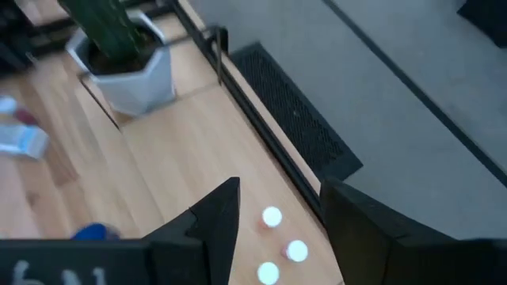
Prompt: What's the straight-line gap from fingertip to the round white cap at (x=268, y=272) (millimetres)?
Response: It's 256 millimetres.

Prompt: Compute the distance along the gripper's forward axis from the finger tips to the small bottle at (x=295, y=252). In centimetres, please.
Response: Approx. 16.5 centimetres.

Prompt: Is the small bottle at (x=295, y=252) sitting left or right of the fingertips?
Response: My answer: right.

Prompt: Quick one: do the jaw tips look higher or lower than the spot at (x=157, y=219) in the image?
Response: The jaw tips are higher in the image.

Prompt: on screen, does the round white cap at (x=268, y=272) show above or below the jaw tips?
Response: The round white cap at (x=268, y=272) appears below the jaw tips in the frame.

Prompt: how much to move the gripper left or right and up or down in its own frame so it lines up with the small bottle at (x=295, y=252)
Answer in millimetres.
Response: The gripper should go 41 millimetres to the right and 192 millimetres down.

